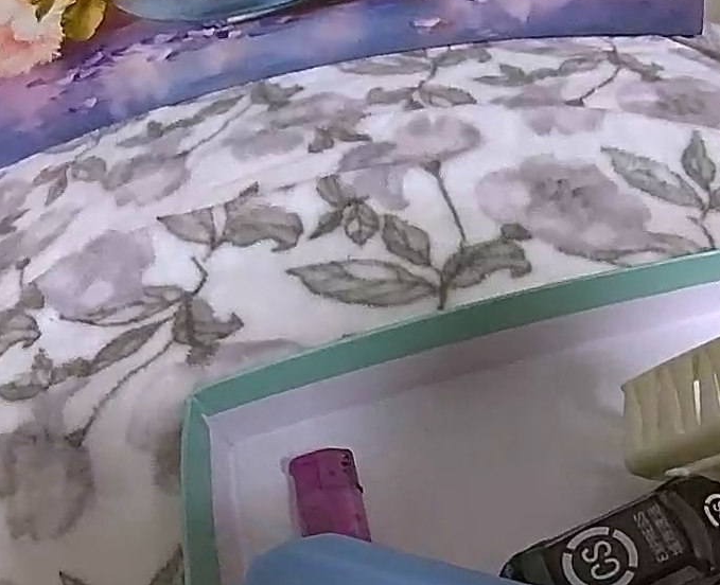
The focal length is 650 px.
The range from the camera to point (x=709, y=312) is 215 mm.
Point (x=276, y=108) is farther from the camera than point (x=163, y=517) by 170 mm.
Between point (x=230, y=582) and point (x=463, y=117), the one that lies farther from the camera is point (x=463, y=117).
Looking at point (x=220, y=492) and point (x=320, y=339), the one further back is point (x=320, y=339).
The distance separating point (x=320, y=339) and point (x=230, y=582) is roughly 97 mm.
